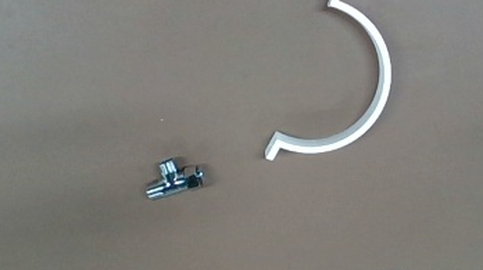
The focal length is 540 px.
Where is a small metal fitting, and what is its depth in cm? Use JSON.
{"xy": [178, 179], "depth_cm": 55.6}
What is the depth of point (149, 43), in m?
0.551
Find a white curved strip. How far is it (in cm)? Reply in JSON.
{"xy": [283, 141], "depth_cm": 55.4}
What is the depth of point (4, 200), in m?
0.574
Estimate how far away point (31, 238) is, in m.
0.580
